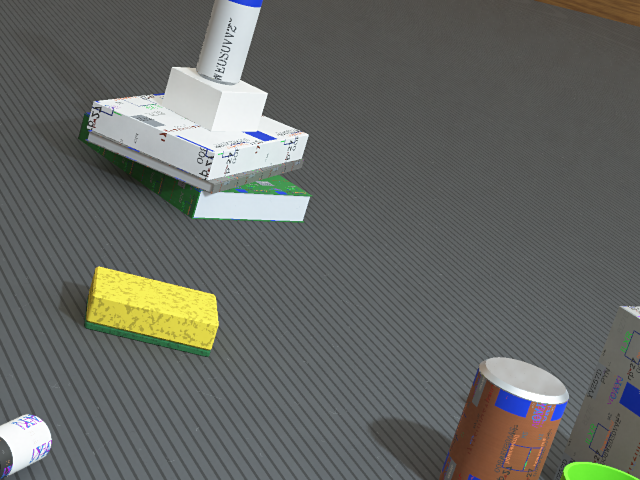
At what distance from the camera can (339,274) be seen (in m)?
1.67

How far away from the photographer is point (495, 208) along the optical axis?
7.093ft

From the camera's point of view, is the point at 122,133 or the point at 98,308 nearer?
the point at 98,308

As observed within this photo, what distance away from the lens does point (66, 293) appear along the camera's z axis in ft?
4.54

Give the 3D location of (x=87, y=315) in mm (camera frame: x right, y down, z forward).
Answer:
(-200, 65, 1319)

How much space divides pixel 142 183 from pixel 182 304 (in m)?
0.45

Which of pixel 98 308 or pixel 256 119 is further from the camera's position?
pixel 256 119

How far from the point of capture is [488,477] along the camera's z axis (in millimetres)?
1190

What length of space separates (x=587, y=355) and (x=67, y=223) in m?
0.57

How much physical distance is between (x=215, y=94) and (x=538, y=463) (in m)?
0.71

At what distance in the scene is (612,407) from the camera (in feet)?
4.10

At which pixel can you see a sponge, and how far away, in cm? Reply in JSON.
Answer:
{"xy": [151, 312], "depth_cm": 132.2}

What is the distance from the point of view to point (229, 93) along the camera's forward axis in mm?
1760

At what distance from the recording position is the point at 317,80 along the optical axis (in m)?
2.65

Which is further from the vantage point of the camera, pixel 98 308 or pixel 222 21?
pixel 222 21

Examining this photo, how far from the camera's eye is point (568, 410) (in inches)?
58.43

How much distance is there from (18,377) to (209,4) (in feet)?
6.38

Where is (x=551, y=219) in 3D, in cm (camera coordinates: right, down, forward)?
(33.1, -2.9, 219.9)
